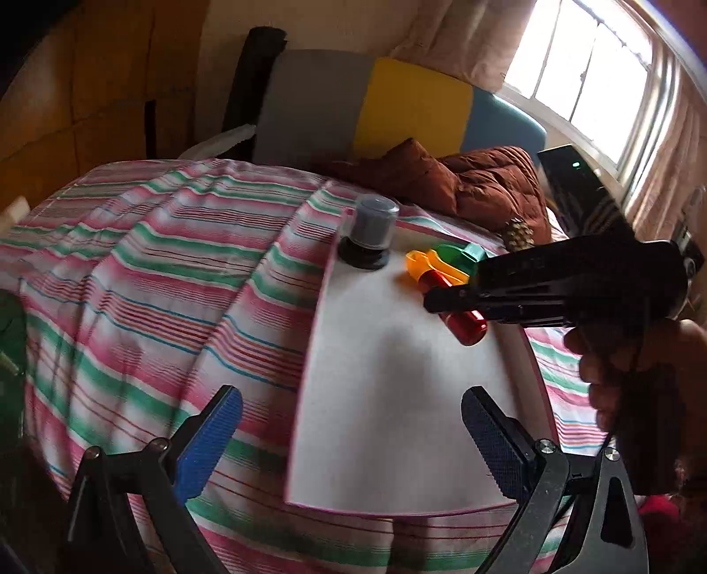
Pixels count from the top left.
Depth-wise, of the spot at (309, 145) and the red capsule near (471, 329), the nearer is the red capsule near (471, 329).
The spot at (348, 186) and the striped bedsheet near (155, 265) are 33.2 centimetres apart.
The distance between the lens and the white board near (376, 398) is 18.0 centimetres.
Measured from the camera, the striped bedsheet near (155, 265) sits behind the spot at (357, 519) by 10.7 centimetres.
